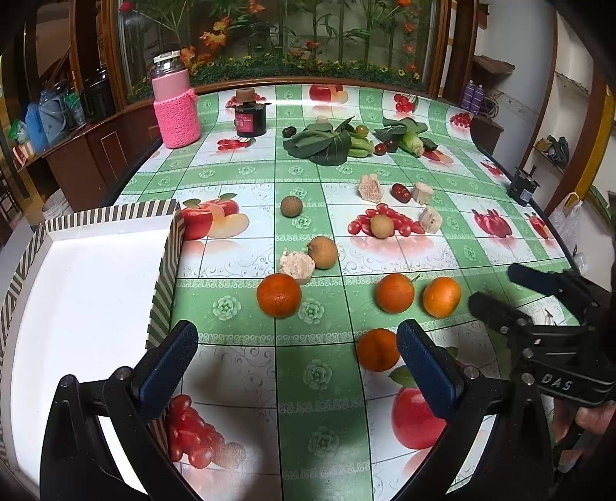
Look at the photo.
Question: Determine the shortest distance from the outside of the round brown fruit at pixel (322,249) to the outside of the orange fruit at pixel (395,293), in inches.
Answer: 1.6 inches

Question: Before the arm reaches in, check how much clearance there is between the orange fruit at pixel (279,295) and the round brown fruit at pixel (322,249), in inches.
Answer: 1.3 inches

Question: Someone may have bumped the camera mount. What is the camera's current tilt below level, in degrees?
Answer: 49 degrees

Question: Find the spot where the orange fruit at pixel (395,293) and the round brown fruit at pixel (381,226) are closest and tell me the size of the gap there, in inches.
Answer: 2.4 inches

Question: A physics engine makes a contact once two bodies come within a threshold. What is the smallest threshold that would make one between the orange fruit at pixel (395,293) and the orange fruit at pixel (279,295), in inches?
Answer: 2.2 inches

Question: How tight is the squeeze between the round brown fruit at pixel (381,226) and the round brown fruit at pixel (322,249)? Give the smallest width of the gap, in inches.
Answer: 2.0 inches

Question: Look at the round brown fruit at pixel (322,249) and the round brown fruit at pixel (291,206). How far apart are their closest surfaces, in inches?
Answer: 2.0 inches

